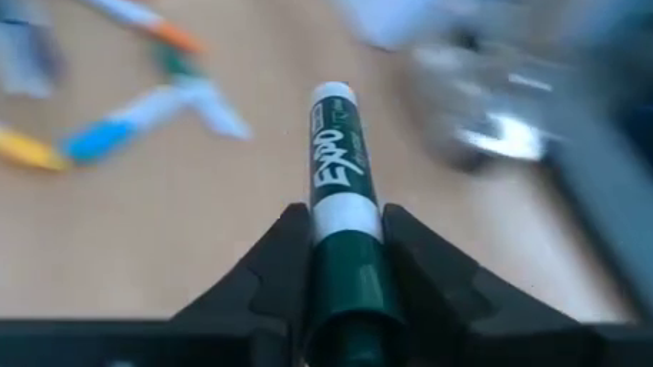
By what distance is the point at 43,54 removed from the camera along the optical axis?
0.877 feet

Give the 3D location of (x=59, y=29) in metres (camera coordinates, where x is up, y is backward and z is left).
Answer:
(0.101, -0.289, 0.175)

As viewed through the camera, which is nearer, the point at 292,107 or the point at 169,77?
the point at 169,77

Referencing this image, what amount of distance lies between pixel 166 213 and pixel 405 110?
0.232m

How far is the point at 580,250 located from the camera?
0.442m

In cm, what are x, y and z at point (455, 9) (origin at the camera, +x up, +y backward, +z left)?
(17.0, -45.2, -12.5)

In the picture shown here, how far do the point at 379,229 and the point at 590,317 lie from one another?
0.383 metres

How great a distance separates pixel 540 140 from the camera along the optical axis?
461 mm

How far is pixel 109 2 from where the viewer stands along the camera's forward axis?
309mm

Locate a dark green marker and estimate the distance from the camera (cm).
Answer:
[343,234], 9.2 cm

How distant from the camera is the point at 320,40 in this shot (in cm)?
41.2

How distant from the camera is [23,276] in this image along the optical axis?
8.58 inches

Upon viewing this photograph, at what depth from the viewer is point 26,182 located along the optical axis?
0.237 m

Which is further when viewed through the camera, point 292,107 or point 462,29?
point 462,29

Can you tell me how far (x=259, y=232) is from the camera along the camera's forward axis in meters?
0.292

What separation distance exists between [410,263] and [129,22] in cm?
30.7

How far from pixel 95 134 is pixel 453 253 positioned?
236 mm

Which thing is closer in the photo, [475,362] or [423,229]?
[475,362]
